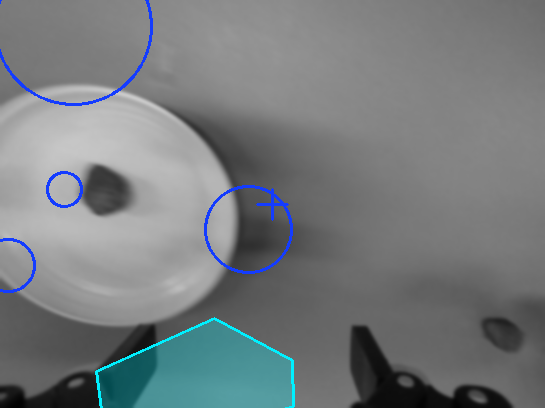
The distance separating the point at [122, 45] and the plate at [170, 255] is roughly 0.171 m.
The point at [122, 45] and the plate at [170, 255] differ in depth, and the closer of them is the point at [122, 45].
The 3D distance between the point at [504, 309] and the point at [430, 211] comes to 0.157 m.
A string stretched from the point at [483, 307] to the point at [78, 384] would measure 0.382 m.
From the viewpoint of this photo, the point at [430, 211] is 0.308 m away.
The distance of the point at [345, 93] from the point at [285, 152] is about 0.067 m.
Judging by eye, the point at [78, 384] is 0.102 m from the camera.
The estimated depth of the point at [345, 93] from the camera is 0.266 m.
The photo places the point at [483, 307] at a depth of 0.351 m.
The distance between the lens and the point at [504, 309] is 0.355 m.
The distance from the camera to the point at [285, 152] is 0.278 m.
